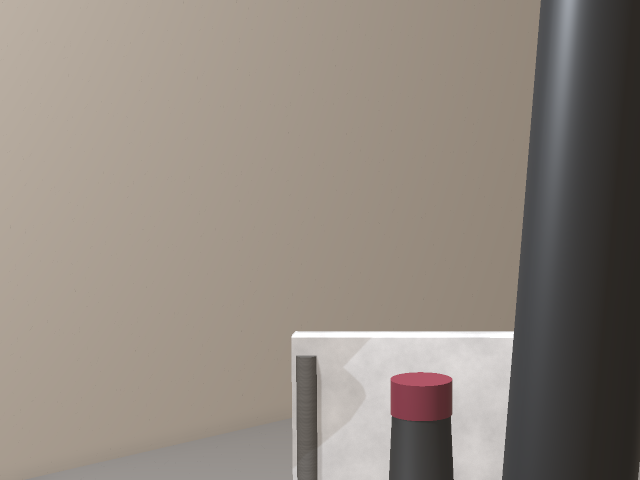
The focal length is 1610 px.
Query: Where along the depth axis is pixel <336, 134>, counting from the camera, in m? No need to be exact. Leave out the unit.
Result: 5.1
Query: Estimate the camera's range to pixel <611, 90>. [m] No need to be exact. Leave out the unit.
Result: 0.6
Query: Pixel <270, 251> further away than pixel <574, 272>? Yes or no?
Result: yes
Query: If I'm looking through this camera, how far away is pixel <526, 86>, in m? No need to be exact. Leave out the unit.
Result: 5.7
